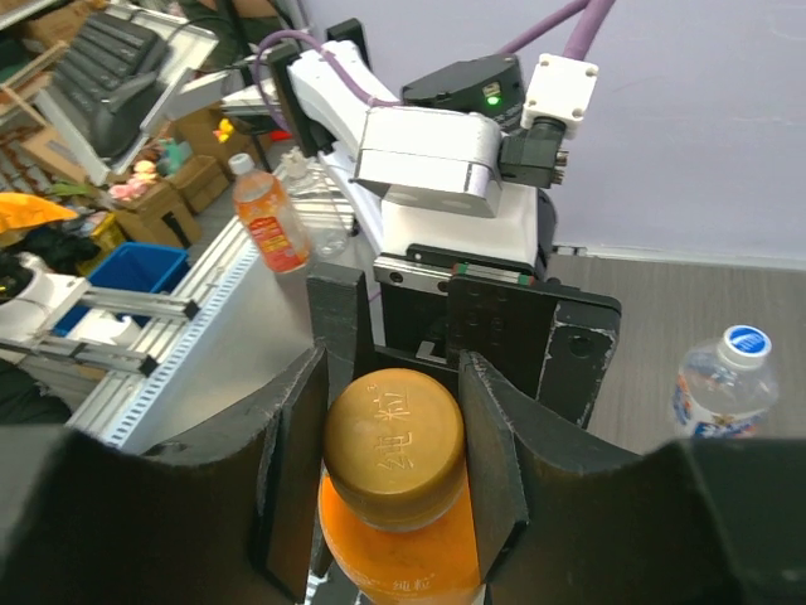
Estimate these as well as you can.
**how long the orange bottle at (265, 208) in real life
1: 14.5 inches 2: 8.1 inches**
2: 8.1 inches

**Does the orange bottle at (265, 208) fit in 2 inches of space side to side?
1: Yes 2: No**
2: No

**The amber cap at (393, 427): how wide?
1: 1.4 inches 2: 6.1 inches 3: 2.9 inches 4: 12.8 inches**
1: 1.4 inches

